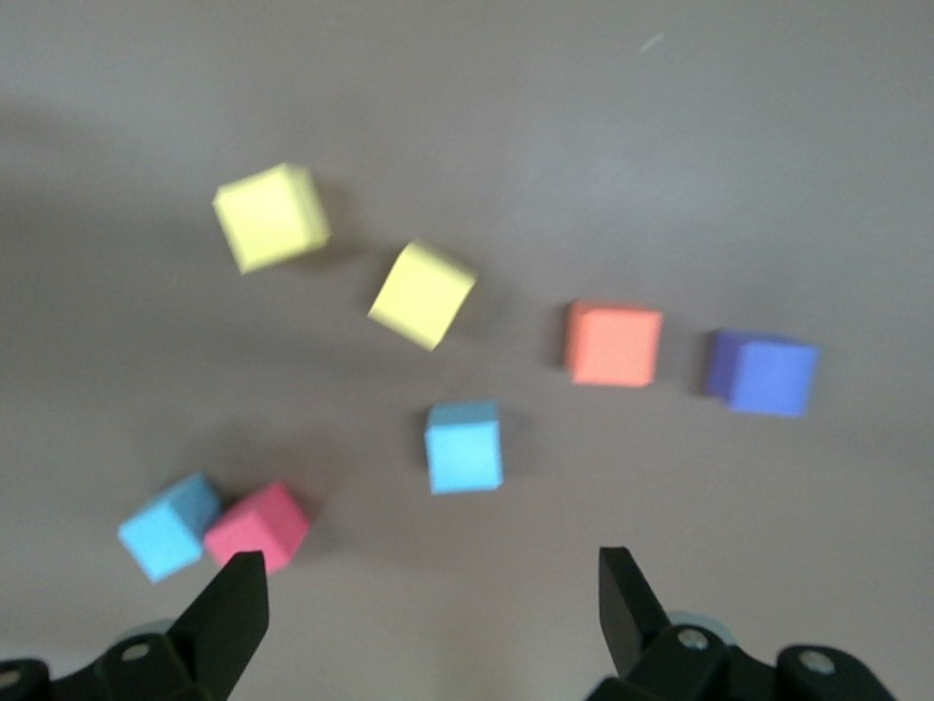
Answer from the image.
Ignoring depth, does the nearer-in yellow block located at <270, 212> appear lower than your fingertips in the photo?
No.
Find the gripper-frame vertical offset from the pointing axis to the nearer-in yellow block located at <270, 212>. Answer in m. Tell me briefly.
Move the gripper 0.137 m up.
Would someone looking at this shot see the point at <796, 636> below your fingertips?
Yes.
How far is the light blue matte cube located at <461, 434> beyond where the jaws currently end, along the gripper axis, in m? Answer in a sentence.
Depth-wise, along the approach, the light blue matte cube located at <461, 434> lies in front of the fingers by 0.322 m.
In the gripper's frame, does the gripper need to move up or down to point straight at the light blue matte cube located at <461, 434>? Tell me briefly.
It's down.
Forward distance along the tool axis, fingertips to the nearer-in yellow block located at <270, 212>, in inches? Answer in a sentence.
Along the tool axis, the nearer-in yellow block located at <270, 212> sits beyond the tool tip by 11.9 in.
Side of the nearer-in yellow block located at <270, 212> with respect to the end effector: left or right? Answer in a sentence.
Horizontally, the nearer-in yellow block located at <270, 212> is offset from the gripper to the left.
